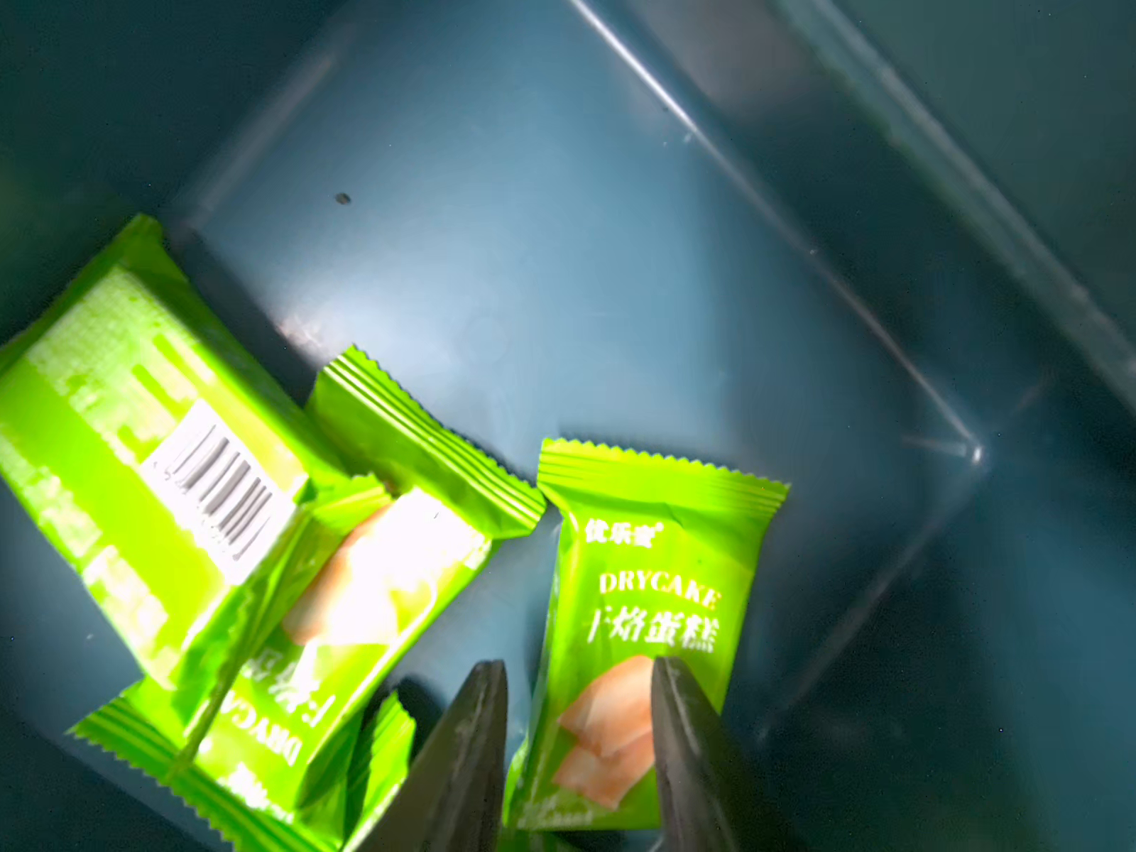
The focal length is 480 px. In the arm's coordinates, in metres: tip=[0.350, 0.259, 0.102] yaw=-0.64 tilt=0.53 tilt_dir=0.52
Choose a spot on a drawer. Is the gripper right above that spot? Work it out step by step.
Drawer: at (588, 221)
Spot straight below the gripper: (579, 665)
Gap right in the image: about 0.003 m
Gap up in the image: about 0.095 m
Image right, in the arm's axes = (cos(yaw), sin(yaw)) = (cos(-0.64), sin(-0.64)) = (0.802, -0.597)
Image up, in the arm's axes = (-sin(yaw), cos(yaw)) = (0.597, 0.802)
Move = gap right * image right + gap up * image up = 0.003 * (0.802, -0.597) + 0.095 * (0.597, 0.802) = (0.059, 0.074) m
New position = tip + move = (0.350, 0.259) + (0.059, 0.074) = (0.409, 0.333) m
Distance to move = sqrt(0.059^2 + 0.074^2) = 0.095 m
Lined up (within 0.02 m)? 0.095 >= 0.02, so no
